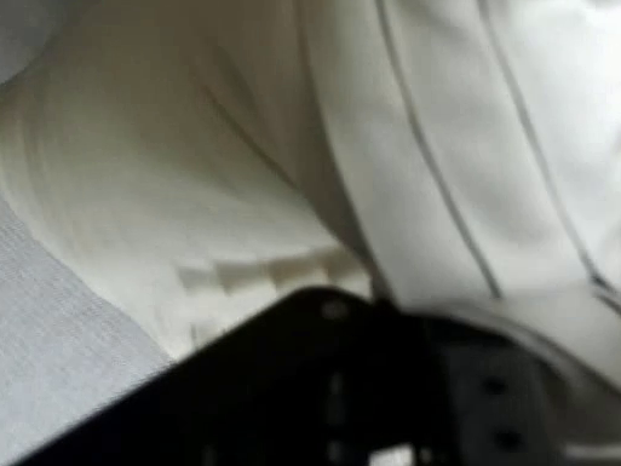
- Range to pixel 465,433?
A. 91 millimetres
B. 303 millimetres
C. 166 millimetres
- A
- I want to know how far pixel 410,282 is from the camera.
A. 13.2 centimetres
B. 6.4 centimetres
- A
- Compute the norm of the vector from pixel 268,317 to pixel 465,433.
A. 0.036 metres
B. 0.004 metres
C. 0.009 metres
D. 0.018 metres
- A
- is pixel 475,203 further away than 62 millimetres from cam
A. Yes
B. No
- A
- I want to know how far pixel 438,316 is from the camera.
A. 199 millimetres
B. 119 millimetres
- B
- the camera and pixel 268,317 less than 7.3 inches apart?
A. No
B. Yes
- B
